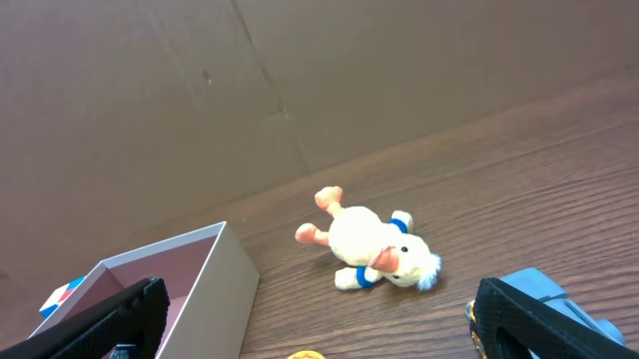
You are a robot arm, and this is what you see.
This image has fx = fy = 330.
Query: I need to know whether the plush duck is less than 30cm from the hand's fingertips.
Result: Yes
